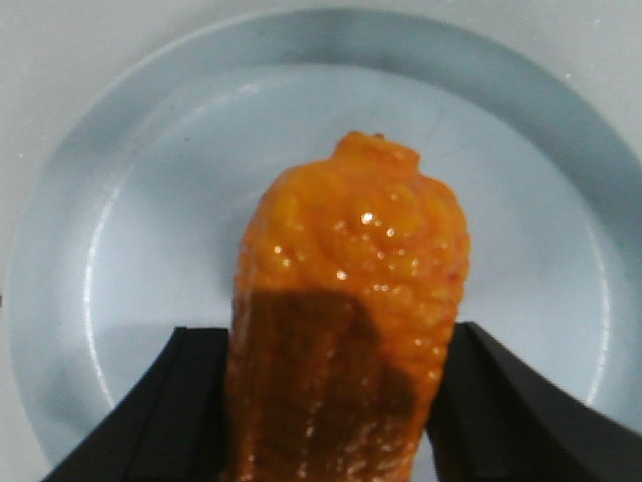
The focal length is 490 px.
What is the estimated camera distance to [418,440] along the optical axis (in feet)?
0.32

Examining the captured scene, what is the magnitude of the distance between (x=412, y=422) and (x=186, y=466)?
4.2 cm

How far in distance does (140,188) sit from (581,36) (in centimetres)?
12.5

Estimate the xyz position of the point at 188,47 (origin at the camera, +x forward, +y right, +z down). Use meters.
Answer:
(0.128, -0.033, -0.047)

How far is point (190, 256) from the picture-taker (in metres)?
0.15

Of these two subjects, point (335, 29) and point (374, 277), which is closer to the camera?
point (374, 277)

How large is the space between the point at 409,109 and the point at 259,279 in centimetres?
7.1

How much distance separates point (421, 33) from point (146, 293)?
109 millimetres

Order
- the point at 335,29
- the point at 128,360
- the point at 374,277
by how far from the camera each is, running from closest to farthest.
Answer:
the point at 374,277 → the point at 335,29 → the point at 128,360

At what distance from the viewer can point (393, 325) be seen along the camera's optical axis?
8.7cm

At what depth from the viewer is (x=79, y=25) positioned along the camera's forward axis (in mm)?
136

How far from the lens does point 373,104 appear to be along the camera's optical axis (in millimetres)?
134

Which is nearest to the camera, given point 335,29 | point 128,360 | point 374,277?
point 374,277

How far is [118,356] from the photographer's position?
155 millimetres

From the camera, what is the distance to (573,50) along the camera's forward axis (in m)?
0.13

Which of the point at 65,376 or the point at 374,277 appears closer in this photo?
the point at 374,277

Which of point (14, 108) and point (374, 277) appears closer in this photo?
point (374, 277)

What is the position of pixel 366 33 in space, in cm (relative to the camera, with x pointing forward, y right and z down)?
(13.0, 1.3, -5.1)

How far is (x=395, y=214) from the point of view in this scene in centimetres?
8.5

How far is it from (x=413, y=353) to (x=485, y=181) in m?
0.07

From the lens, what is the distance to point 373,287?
8.5 cm

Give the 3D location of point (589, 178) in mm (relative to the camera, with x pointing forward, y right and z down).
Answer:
(134, 73, -14)

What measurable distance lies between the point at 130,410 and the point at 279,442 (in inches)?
1.05
